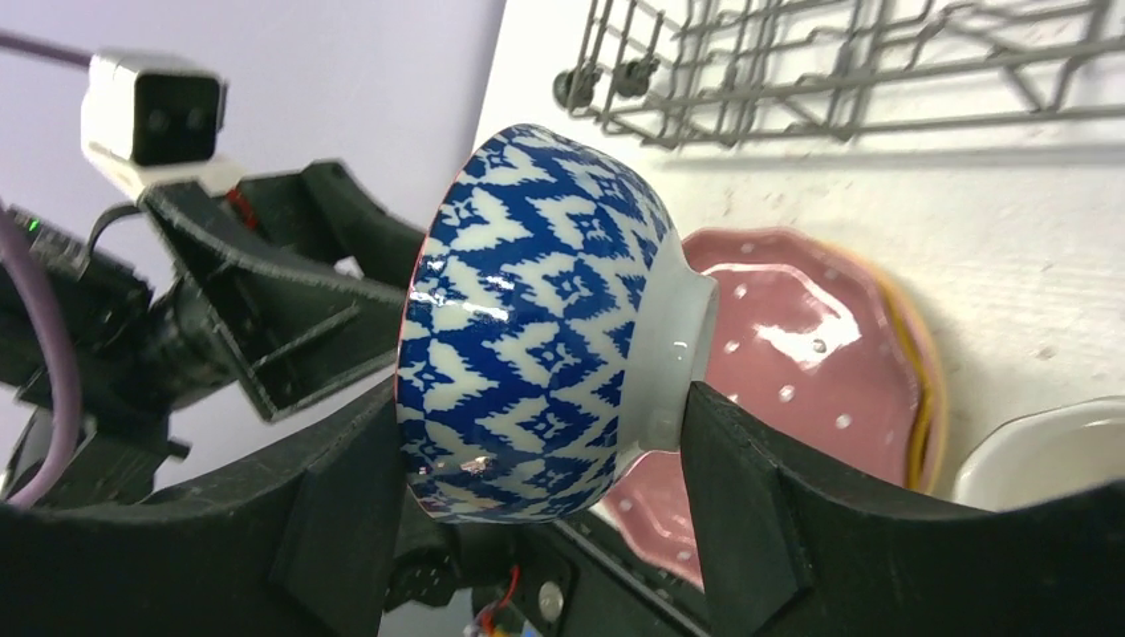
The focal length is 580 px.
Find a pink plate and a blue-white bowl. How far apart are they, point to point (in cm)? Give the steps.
Pink plate: pixel (809, 364), depth ≈ 29.7 cm
Blue-white bowl: pixel (560, 315), depth ≈ 11.8 cm
Gap across the image ≈ 13.2 cm
Depth gap = 29.7 − 11.8 = 17.9 cm
Straight-line distance = √(gap across the image² + depth gap²) = √(13.2² + 17.9²) = 22.2 cm
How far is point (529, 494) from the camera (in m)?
0.129
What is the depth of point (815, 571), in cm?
6.8
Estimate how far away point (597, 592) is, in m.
0.447
